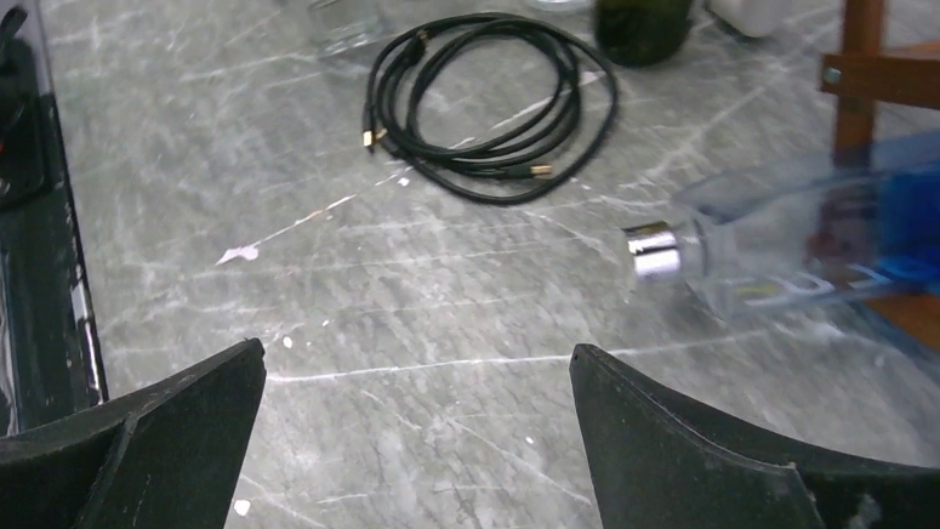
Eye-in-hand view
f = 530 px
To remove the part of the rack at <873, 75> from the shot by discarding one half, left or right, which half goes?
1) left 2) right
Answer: 2
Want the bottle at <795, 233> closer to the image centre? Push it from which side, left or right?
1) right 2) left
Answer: 1
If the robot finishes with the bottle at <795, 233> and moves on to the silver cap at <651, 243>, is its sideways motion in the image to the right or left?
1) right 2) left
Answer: 2
